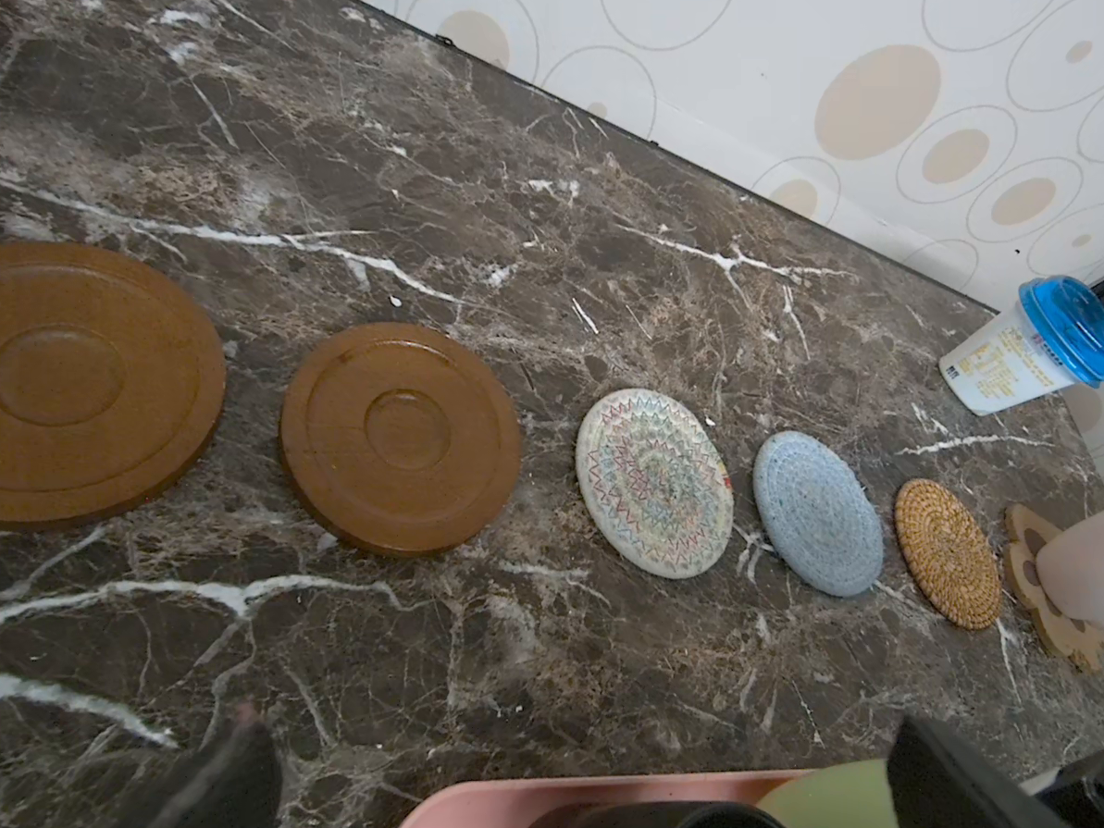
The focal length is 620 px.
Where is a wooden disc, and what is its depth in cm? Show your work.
Pixel: (34, 364)
Endpoints: (31, 243), (31, 528)
Span in pixels = 528 - 243 = 285 px
Physical span ≈ 10.7 cm
Depth = focal length × physical span / span in pixels = 620 × 10.7 / 285 = 23.3 cm
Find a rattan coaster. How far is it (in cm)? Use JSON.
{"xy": [941, 540], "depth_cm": 46.4}
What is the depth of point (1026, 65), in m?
0.52
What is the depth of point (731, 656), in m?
0.33
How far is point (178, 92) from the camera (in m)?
0.32
